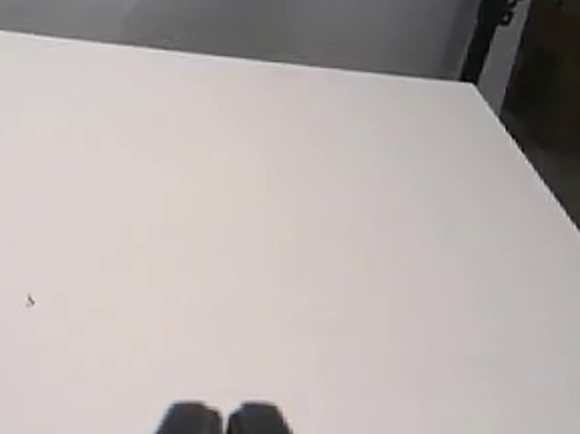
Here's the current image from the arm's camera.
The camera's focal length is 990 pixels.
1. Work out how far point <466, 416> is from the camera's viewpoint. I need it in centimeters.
41.7 centimeters.
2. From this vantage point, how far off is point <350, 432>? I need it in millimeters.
393 millimeters.
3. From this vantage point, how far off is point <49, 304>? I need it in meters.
0.420 meters.
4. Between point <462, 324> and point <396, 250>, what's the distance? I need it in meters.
0.063 meters.
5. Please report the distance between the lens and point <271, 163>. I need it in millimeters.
573 millimeters.
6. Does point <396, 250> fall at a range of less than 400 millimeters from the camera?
No.
